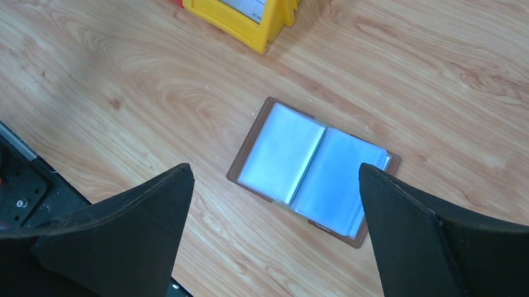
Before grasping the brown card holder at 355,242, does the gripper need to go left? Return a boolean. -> false
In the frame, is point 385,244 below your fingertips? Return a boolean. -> True.
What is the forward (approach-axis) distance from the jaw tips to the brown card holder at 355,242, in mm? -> Close to 18 millimeters.
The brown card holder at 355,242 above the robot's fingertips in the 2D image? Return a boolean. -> False.
